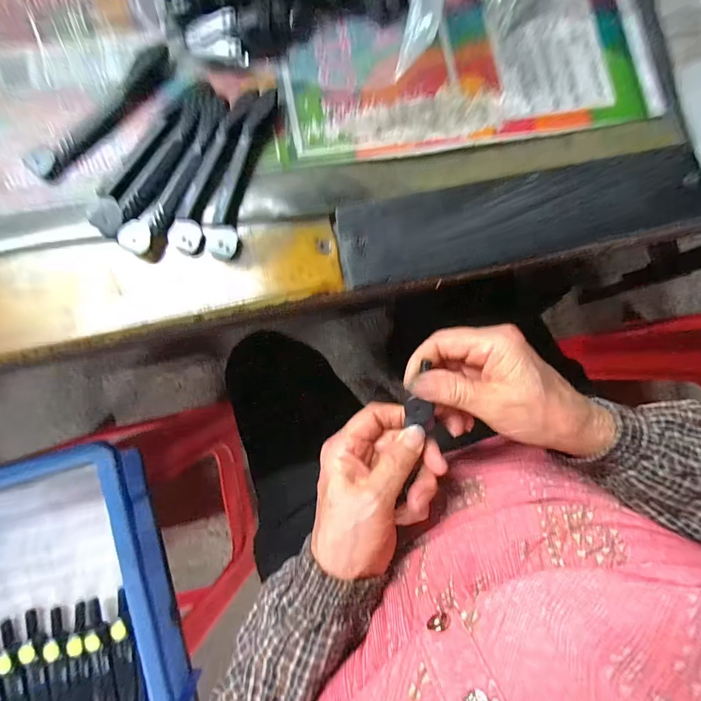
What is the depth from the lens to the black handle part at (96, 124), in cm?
20.4
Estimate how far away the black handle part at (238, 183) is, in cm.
20.2
